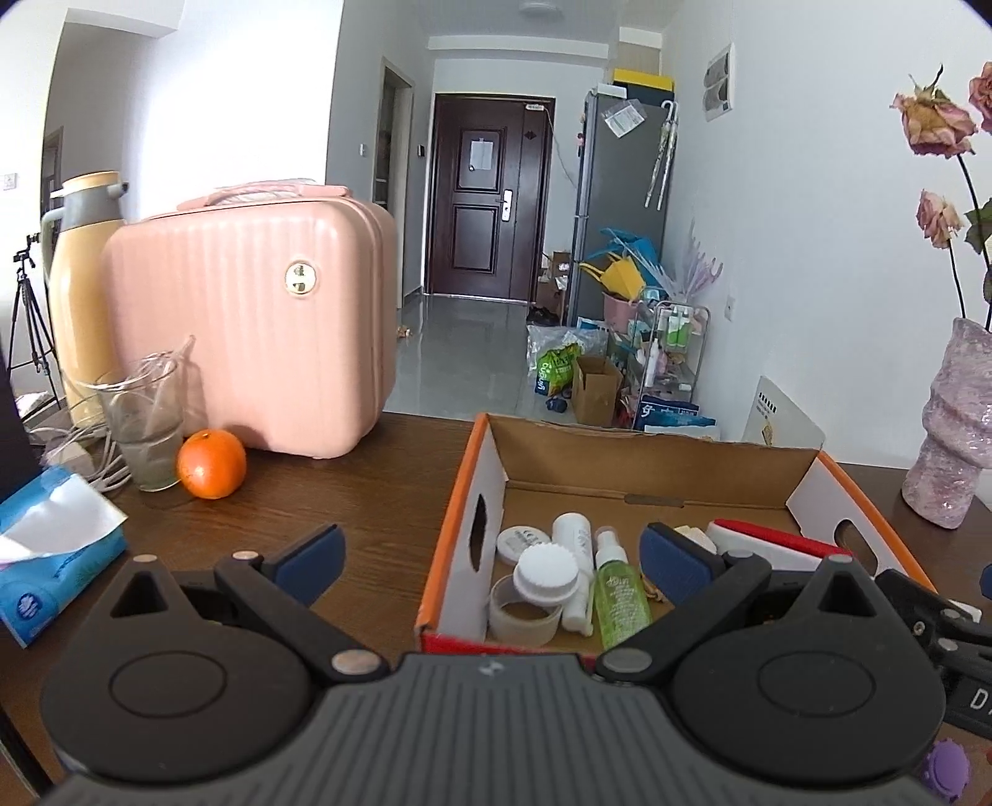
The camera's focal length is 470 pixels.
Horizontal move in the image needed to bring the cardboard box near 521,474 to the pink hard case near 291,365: left.
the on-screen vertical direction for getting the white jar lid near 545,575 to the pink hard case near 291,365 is up
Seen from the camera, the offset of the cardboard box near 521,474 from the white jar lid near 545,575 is 0.2 inches to the left, 1.6 inches up and 5.7 inches forward.
